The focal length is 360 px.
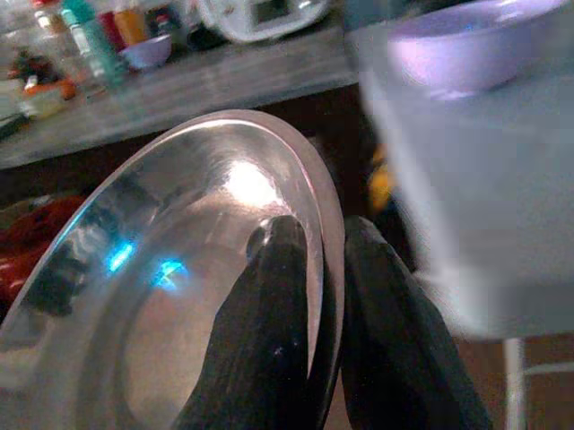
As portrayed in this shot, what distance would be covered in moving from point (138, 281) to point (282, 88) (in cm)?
45.2

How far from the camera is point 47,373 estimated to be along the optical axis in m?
0.163

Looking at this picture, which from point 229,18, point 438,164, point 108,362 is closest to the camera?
point 108,362

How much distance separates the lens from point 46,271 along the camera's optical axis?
0.571 ft

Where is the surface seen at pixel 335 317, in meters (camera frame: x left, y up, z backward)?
(-0.010, -0.021, -0.073)

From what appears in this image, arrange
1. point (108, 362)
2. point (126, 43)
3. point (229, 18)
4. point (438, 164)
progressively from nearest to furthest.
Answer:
point (108, 362), point (438, 164), point (229, 18), point (126, 43)

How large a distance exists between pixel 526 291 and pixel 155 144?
18.9cm

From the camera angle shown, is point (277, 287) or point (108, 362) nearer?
point (277, 287)

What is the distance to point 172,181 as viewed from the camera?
175mm

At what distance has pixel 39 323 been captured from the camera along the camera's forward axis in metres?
0.170

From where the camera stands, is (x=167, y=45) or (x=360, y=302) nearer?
(x=360, y=302)

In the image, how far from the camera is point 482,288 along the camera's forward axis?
18.4 centimetres

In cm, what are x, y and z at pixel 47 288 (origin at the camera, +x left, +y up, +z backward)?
(11.4, -3.7, -17.4)

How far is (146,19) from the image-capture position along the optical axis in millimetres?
1052

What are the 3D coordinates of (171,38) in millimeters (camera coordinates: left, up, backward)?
(334, 510, -1065)

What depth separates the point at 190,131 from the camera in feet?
0.501

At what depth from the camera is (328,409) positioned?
66 millimetres

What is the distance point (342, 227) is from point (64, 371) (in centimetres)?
15.4

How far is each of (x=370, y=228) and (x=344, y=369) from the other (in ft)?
0.103

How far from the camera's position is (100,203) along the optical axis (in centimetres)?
17.6

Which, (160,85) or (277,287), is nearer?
(277,287)

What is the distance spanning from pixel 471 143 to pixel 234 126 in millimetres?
216
